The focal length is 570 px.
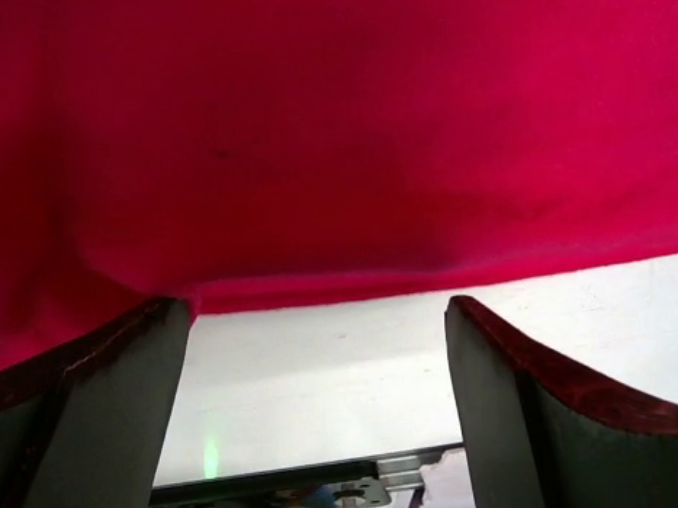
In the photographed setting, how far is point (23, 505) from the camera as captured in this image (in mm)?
75

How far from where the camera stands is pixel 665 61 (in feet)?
0.37

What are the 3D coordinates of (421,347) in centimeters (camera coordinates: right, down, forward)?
(3.0, 3.3, 20.5)

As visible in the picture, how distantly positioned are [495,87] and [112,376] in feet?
0.30

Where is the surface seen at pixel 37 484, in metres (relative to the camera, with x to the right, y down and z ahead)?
(-0.042, 0.032, 0.078)

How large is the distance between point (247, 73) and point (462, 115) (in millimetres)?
45

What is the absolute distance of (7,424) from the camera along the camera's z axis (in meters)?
0.07

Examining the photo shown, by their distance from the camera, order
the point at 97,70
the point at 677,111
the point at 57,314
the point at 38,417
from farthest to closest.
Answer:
the point at 57,314 > the point at 677,111 > the point at 97,70 > the point at 38,417

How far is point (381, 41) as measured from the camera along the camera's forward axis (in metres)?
0.10

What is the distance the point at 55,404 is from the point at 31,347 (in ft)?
0.29

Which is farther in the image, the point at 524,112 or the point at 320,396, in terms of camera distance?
the point at 320,396

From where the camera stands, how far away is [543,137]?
125 mm

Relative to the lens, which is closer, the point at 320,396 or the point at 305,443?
the point at 320,396

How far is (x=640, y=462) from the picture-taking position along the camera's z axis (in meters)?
0.05

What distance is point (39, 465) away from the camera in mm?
79

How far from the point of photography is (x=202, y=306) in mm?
162

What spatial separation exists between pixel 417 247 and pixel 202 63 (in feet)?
0.24

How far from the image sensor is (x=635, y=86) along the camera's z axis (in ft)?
0.38

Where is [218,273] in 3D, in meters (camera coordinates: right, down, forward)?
(-0.031, 0.005, 0.148)

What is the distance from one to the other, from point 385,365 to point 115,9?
0.16 m

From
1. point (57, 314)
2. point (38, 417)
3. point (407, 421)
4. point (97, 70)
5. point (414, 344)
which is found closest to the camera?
point (38, 417)

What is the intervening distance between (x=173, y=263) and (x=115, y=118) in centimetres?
4.4
